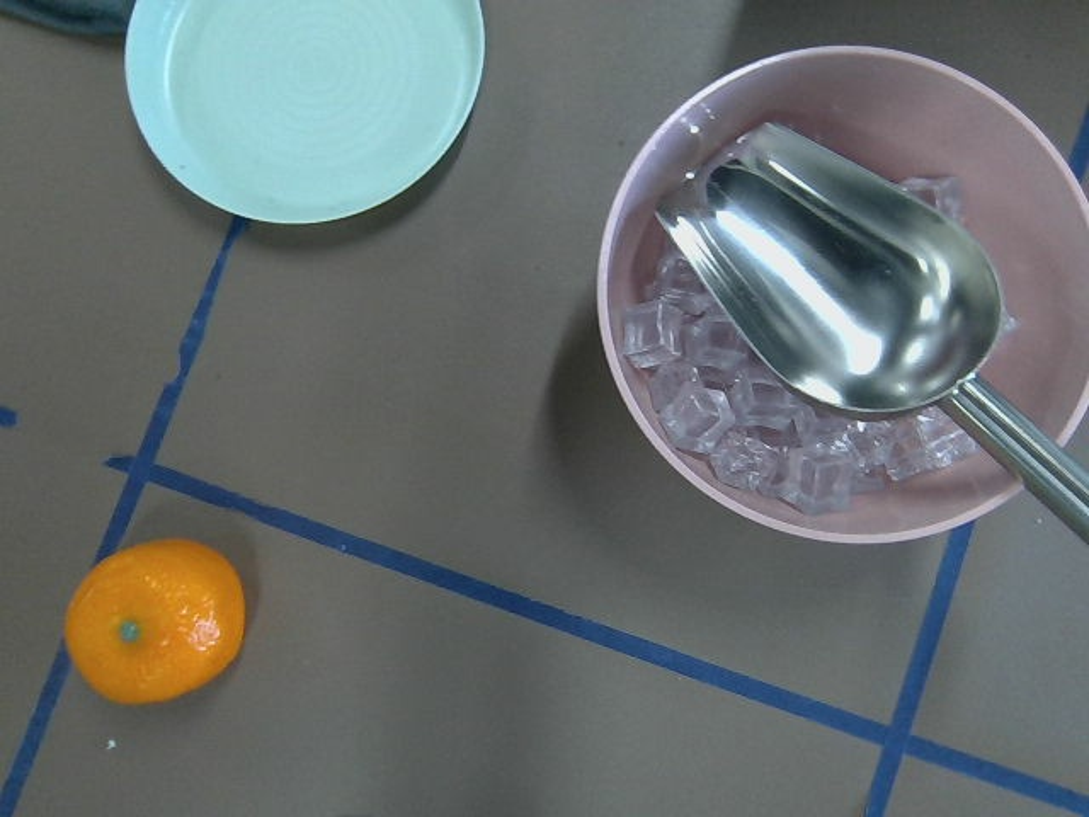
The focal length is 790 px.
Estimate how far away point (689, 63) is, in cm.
41.9
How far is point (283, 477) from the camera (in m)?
0.402
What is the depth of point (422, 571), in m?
0.396
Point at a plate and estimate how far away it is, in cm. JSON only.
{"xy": [293, 111], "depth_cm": 41.8}
